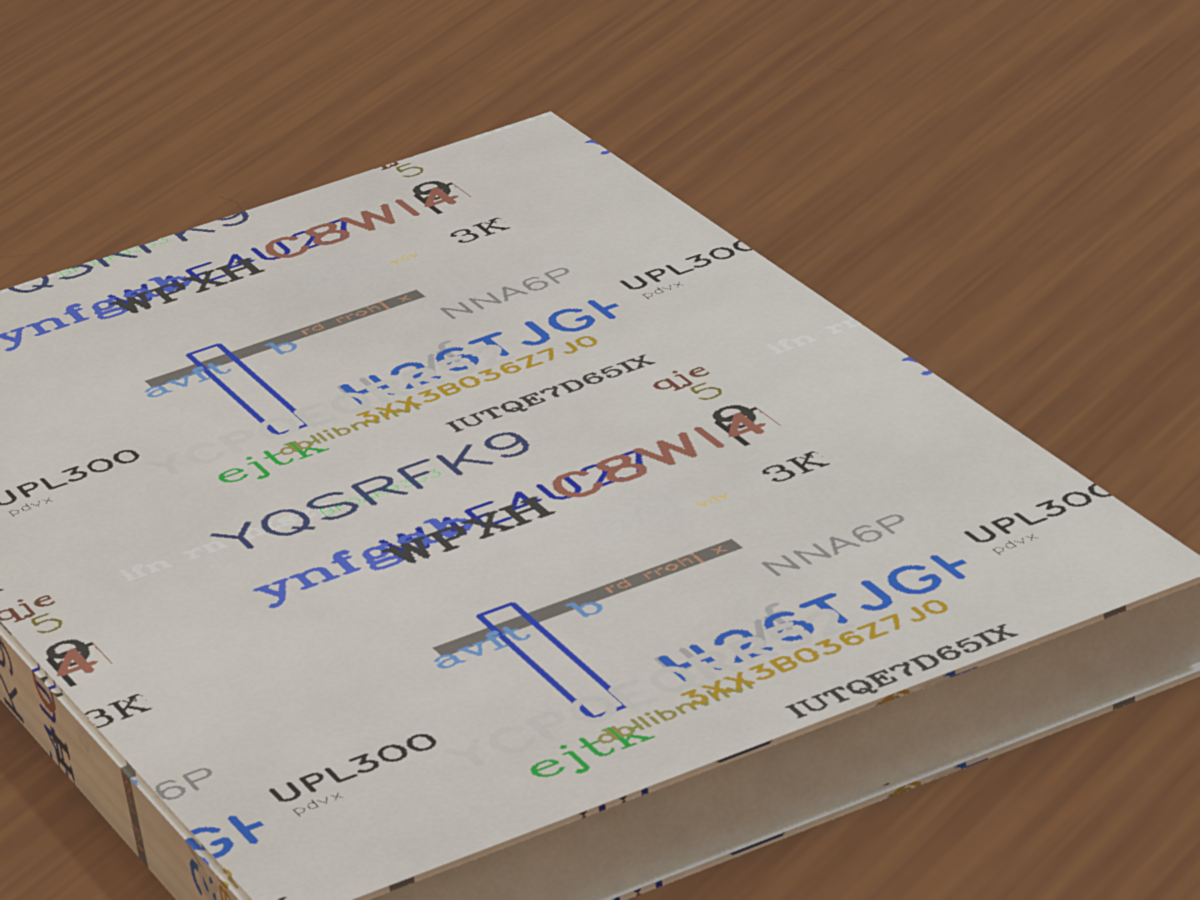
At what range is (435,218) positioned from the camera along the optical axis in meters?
0.851

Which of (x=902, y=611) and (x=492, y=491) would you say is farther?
(x=492, y=491)

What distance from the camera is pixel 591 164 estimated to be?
862mm

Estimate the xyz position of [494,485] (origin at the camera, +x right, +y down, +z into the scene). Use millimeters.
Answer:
(-16, 5, 760)

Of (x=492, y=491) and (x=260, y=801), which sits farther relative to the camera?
(x=492, y=491)

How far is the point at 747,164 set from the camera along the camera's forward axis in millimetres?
893

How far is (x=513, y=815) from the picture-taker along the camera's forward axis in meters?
0.674

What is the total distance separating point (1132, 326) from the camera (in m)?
0.815

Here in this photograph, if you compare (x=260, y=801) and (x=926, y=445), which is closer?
(x=260, y=801)

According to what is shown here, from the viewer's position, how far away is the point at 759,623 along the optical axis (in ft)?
2.334

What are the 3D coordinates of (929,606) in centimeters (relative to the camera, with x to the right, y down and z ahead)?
(4.7, 2.2, 70.9)

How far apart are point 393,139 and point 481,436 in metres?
0.160

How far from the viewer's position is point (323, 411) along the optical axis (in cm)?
79.1

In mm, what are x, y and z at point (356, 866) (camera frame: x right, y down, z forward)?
(-33, 56, 667)

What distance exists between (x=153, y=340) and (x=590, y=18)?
171mm

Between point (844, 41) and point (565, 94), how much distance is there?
5.4cm

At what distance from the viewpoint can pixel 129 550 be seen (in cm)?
75.7

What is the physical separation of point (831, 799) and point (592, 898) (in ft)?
0.124

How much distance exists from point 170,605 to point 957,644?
0.121 metres

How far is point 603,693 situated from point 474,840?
3.9 cm

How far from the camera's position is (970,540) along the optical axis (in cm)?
72.5
